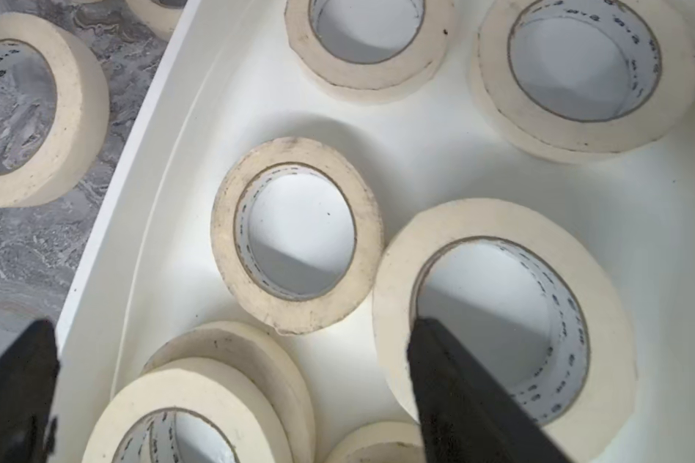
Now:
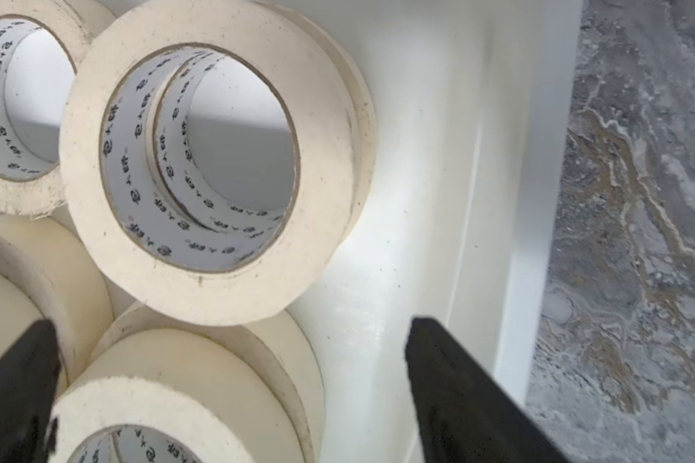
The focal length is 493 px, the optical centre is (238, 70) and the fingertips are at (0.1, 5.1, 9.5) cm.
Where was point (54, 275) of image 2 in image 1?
[297, 392]
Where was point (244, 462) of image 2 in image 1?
out of view
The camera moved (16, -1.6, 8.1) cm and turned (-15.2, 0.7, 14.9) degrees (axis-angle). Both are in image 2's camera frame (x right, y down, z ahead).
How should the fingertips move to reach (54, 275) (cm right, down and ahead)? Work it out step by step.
Same point in image 1: (297, 392)
Lens distortion: small
Corrected for the turn = (297, 392) rotated by (15.2, -0.7, -14.9) degrees = (340, 209)
Shift in x = 340 − 54 = 286 px
Pixels from centre = 340 − 238 = 102 px
Depth = (focal length × move right − pixels from centre × move ahead) / shift = (493 × 16 − 102 × 8.1) / 286 = (7888 − 826.2) / 286 = 7061.8 / 286 = 24.7 cm
Right of the camera ≈ -9.2 cm
Down from the camera ≈ 9.6 cm
From the fingertips = (right, down, depth) − fingertips = (-9.2, 9.6, 24.7) − (0.1, 5.1, 9.5) = (-9.3, 4.5, 15.2) cm
Would the fingertips close on that exact spot? no
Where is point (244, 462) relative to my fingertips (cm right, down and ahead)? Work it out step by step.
Same point in image 1: out of view, so can't triangulate
Depth ≈ 17.9 cm
Right of the camera ≈ 0.3 cm
Down from the camera ≈ 13.3 cm
From the fingertips = (right, down, depth) − fingertips = (0.3, 13.3, 17.9) − (0.1, 5.1, 9.5) = (0.2, 8.2, 8.4) cm
Would the fingertips close on that exact spot? no
